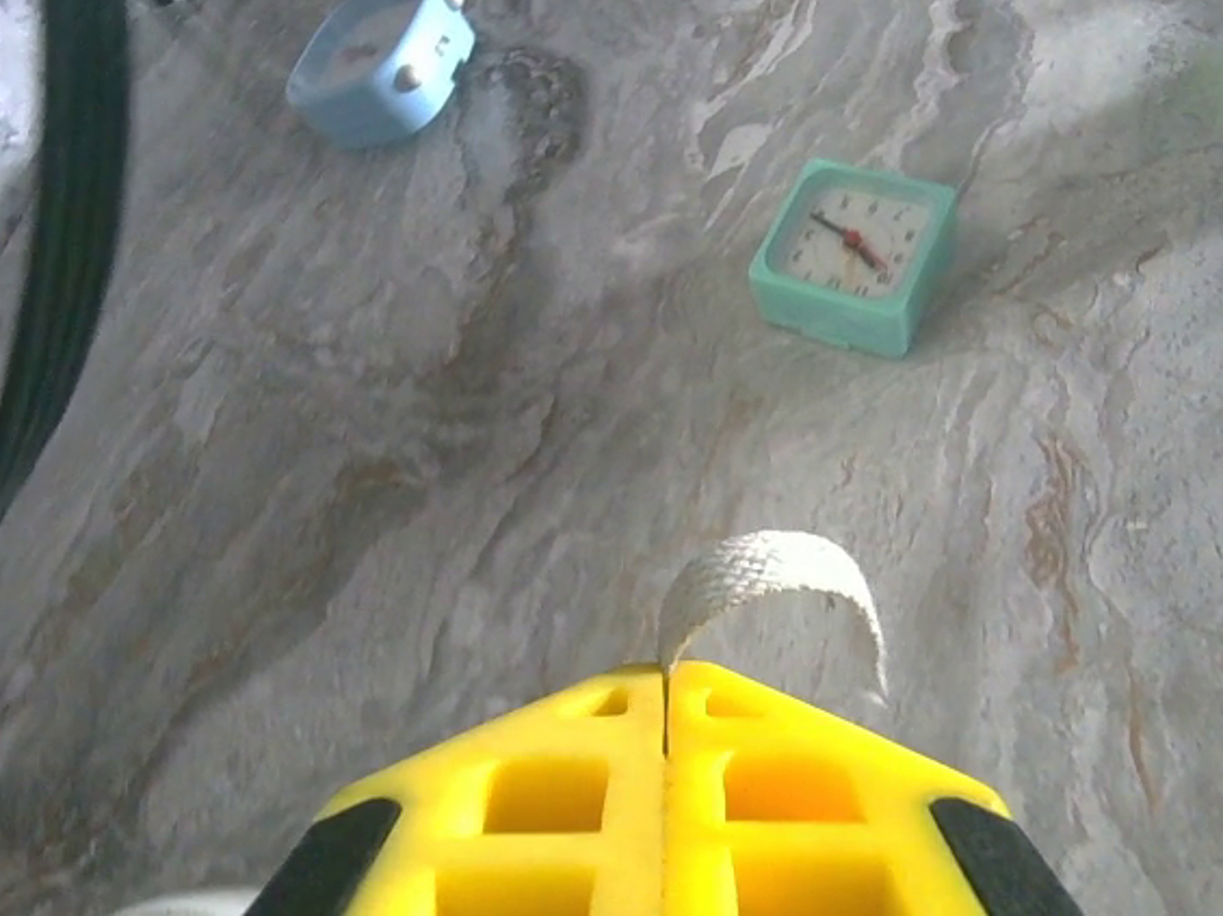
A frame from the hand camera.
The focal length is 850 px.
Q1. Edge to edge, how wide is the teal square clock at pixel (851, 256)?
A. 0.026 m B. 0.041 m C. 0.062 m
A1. C

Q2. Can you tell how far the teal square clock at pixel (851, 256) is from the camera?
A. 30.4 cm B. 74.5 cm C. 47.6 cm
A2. A

